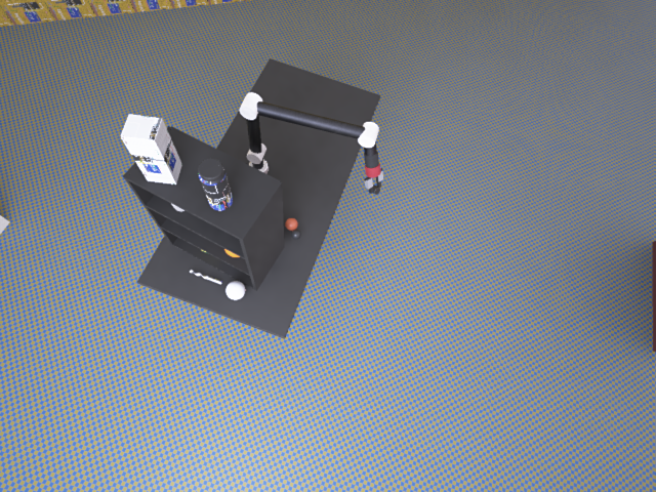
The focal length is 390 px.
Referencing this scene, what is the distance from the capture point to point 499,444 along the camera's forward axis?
6.694 ft

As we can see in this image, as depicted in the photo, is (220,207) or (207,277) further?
(207,277)

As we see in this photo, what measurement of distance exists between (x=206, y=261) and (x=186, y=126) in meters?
1.611

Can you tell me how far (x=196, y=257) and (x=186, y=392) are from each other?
3.087 feet

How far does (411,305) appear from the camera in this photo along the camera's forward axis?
2300 mm

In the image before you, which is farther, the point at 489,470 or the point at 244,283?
the point at 489,470

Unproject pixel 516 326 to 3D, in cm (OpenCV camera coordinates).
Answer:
(111.8, 47.8, 230.6)

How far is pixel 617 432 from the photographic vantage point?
2.116m

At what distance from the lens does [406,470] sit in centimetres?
195.3

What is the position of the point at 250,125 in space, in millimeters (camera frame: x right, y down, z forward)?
(-267, -416, 1341)

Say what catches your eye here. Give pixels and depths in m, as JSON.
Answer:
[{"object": "jar", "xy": [215, 183], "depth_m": 0.908}, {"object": "box", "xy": [152, 148], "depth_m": 0.907}, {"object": "ball", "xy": [235, 290], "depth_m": 1.345}]

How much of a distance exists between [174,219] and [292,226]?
45.7 centimetres

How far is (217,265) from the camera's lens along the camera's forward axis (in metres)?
1.429

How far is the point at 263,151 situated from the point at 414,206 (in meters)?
1.351

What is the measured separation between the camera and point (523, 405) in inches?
83.82

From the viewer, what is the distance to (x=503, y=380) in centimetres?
217.3

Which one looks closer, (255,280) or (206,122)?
(255,280)

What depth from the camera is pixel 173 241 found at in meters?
1.444
